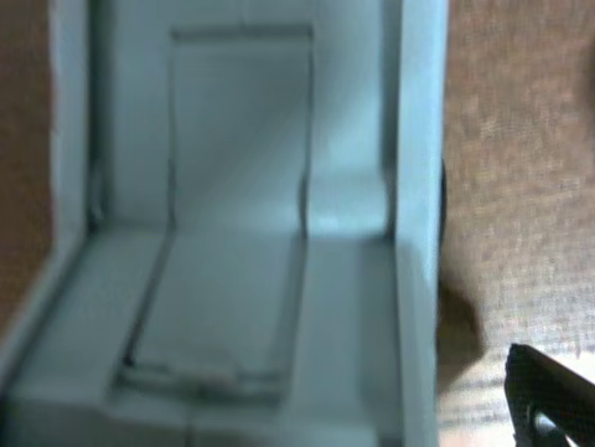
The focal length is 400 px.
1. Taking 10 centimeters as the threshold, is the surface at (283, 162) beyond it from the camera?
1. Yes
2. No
2.
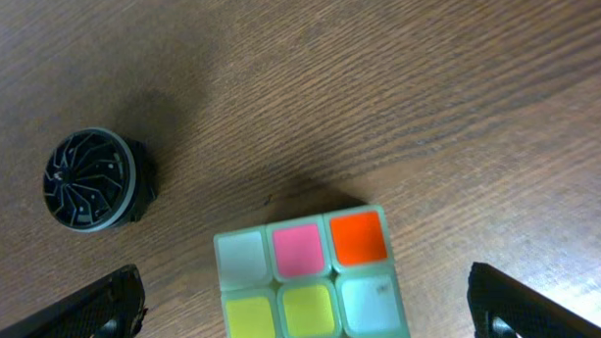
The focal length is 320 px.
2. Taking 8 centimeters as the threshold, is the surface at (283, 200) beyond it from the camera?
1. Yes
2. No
1.
